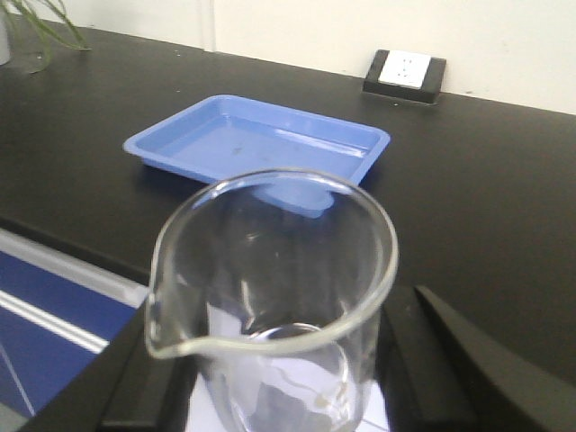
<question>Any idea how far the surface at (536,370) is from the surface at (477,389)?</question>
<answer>1.1 centimetres</answer>
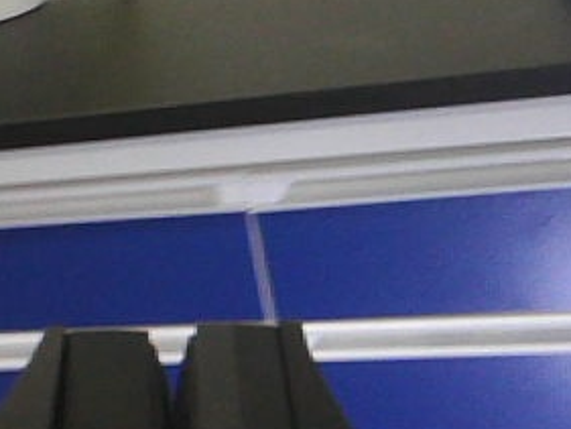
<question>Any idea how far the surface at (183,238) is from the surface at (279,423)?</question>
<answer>74.2 centimetres</answer>
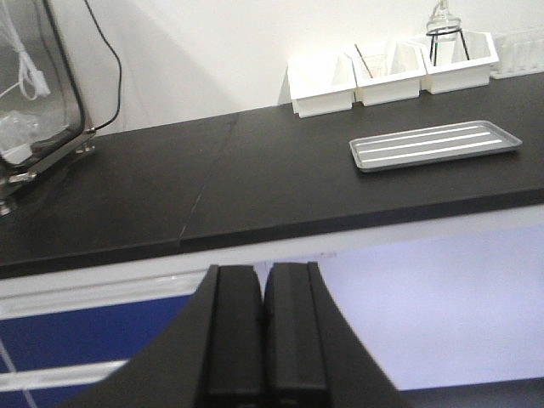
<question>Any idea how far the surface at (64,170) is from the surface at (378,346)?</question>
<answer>90.1 centimetres</answer>
